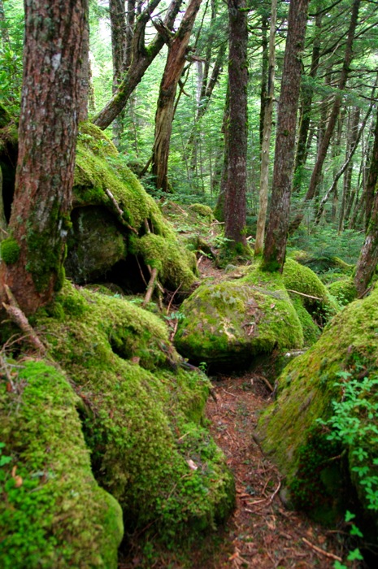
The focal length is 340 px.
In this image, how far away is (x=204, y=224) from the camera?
39.5 ft

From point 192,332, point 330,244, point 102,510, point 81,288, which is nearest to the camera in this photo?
point 102,510

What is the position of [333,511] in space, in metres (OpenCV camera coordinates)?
(1.17, 1.84, 2.76)

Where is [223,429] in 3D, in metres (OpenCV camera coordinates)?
(0.43, 1.81, 4.26)

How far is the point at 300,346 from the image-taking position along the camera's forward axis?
19.4 ft

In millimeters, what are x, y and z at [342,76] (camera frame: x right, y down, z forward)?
(5927, -8044, 13164)

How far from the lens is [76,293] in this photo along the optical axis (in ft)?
11.1

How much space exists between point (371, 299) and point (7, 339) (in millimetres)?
3515

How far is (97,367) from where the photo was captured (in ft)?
10.1

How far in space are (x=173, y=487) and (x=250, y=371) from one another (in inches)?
124

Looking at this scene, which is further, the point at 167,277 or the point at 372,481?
the point at 167,277

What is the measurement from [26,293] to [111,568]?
2.01 meters

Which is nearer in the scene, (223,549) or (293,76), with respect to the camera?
(223,549)

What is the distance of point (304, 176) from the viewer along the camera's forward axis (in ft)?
57.2

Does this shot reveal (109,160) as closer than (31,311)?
No

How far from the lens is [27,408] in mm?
2156

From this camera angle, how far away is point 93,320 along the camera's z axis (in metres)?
3.37

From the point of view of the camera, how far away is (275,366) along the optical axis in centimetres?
550

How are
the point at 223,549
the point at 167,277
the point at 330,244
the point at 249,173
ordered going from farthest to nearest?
the point at 249,173, the point at 330,244, the point at 167,277, the point at 223,549

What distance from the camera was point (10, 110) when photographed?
4.96m

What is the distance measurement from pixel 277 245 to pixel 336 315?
3.04m

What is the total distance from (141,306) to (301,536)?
143 inches

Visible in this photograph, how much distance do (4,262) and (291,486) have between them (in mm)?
3157
